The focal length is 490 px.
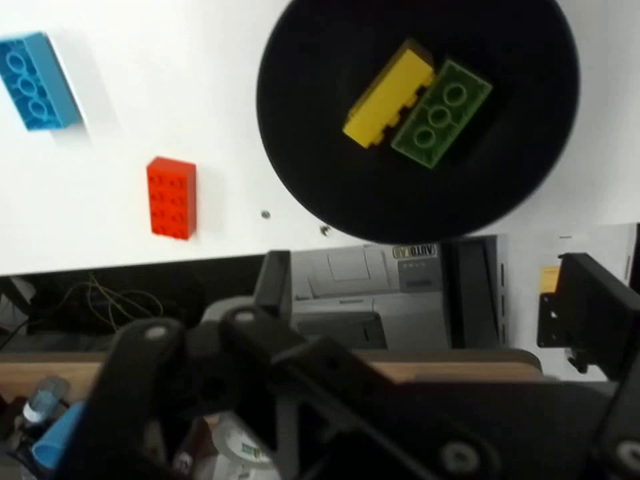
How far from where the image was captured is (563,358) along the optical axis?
911 mm

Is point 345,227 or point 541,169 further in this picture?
point 345,227

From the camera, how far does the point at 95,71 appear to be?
0.361 metres

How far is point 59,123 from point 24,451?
0.555 meters

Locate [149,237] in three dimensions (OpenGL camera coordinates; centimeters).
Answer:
(-15.0, 0.2, -43.5)

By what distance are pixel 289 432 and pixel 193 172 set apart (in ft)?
1.025

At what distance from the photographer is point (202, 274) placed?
1.387 meters

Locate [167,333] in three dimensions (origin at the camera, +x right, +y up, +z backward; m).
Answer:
(-0.033, -0.020, -0.106)

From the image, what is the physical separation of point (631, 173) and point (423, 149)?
142 mm

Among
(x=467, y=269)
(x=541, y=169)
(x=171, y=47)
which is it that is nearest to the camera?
(x=541, y=169)

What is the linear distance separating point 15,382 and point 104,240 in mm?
422

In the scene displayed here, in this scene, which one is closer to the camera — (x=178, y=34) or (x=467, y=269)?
(x=178, y=34)

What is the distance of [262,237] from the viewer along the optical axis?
1.345 feet

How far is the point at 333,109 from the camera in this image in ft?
1.074

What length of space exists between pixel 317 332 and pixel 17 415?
1.860 feet

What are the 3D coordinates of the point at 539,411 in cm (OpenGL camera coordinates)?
(3.9, -3.1, -8.7)

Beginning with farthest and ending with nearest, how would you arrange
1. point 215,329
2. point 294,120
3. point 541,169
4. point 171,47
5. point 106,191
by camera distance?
point 106,191
point 171,47
point 294,120
point 541,169
point 215,329

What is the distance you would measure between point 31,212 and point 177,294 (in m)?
1.028

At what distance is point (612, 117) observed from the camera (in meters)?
0.306

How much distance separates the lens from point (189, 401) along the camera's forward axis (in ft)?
0.373

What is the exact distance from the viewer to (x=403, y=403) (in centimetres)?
7.8

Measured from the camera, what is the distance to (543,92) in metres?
0.263

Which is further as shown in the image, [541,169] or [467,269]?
[467,269]
